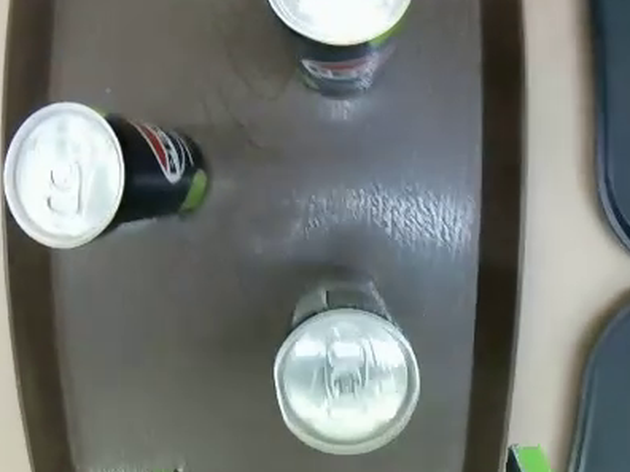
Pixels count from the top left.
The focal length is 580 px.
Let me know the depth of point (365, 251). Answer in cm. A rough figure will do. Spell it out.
Thirty-one centimetres.
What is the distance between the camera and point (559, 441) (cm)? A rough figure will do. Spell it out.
Thirty-two centimetres.
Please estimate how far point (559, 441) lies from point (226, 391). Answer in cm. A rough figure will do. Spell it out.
Twenty-one centimetres.
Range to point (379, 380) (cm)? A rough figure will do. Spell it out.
Twenty centimetres.
